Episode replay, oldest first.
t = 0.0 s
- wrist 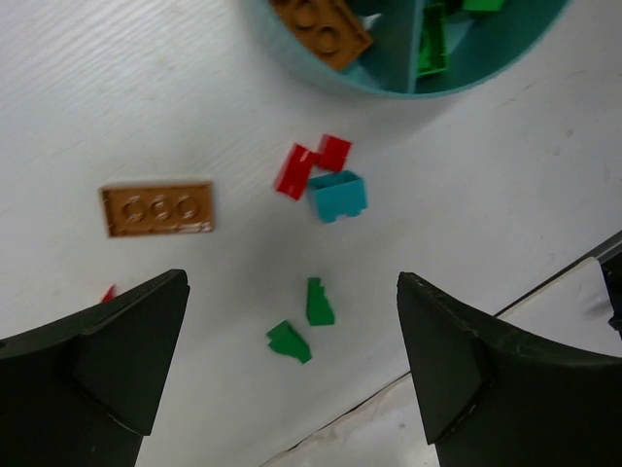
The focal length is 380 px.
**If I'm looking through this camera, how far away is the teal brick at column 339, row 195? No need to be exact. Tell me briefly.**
Close to 231 millimeters.

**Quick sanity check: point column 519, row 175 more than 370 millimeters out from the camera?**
No

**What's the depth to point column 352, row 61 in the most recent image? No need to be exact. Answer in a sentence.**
It's roughly 208 millimeters from the lens.

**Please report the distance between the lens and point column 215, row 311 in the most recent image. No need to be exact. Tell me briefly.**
Around 277 millimeters.

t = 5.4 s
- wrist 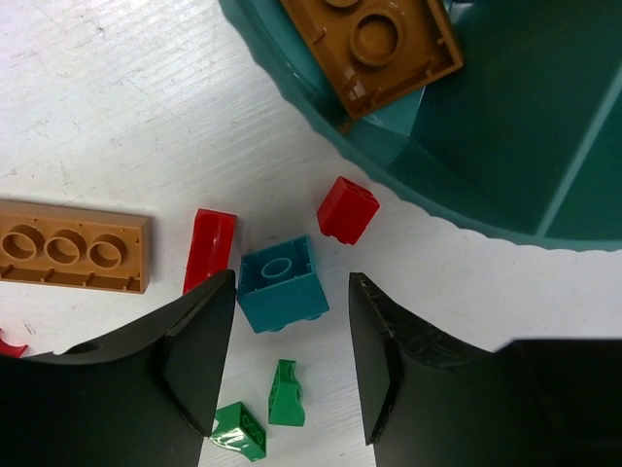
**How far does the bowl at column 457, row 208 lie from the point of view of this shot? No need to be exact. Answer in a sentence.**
The camera is 63 millimeters from the bowl at column 457, row 208.

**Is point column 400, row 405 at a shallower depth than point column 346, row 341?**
Yes

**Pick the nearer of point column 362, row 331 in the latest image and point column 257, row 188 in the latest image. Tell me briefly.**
Going with point column 362, row 331 in the latest image.

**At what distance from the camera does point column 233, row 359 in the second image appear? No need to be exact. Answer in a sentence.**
Point column 233, row 359 in the second image sits about 198 millimeters away.

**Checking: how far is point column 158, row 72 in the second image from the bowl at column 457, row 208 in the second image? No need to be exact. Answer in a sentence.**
It comes to 117 millimeters.

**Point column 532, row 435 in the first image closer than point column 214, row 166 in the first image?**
Yes

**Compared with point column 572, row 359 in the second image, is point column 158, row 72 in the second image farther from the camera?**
Yes

